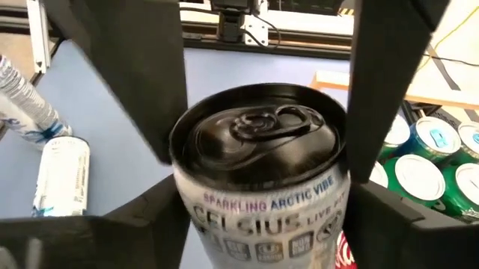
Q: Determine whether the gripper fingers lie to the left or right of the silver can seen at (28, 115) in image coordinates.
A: right
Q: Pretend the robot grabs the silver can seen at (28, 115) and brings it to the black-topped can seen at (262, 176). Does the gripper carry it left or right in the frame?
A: right
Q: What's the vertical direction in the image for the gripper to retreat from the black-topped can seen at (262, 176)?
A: down
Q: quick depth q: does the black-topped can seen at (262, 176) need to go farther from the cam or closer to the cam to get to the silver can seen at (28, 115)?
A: farther
